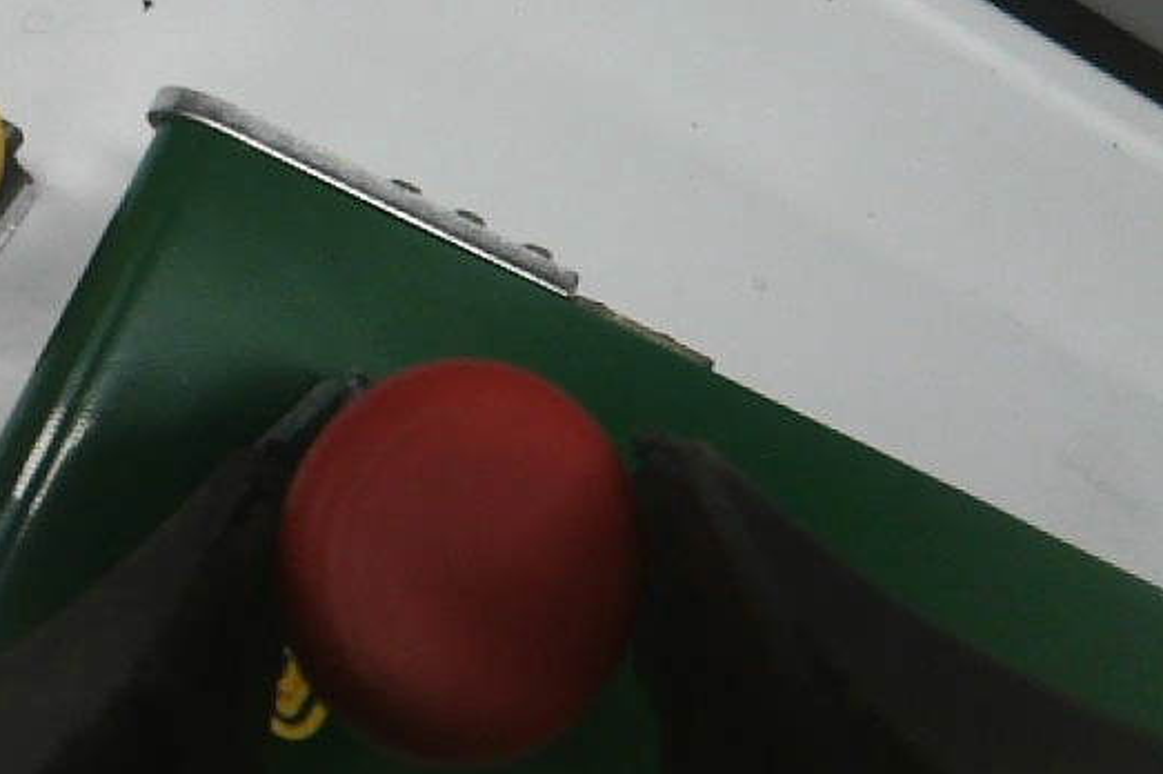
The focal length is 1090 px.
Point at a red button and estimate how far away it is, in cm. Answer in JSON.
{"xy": [461, 530], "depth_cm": 10.8}
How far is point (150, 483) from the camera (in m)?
0.175
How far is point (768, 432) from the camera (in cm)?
21.0
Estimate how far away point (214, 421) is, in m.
0.179
